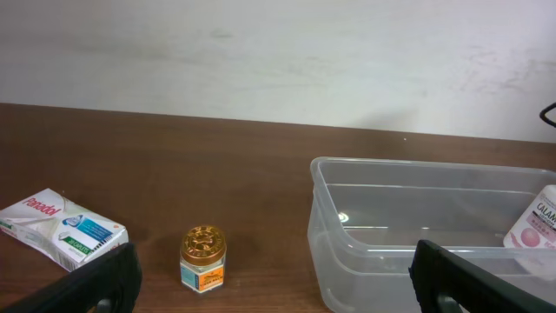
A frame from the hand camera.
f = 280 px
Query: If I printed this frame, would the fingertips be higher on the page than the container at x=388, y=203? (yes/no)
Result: No.
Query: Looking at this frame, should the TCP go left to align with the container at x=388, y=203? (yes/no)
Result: No.
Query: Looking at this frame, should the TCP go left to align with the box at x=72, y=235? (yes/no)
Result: Yes.
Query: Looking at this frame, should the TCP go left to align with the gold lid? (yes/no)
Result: Yes.
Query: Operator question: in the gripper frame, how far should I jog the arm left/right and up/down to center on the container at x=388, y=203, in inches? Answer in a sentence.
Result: Shift 5.3 inches right and 5.2 inches down.
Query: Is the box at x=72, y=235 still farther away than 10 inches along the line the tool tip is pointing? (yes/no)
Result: No.
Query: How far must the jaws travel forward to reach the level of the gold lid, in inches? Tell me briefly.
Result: 4.5 inches in the pointing direction.
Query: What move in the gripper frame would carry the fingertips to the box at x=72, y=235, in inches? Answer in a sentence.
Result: Move the gripper 7.5 inches left, 4.1 inches down and 5.0 inches forward.
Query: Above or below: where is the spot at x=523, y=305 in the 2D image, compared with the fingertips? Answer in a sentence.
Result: In the 2D image, the spot at x=523, y=305 is below the fingertips.
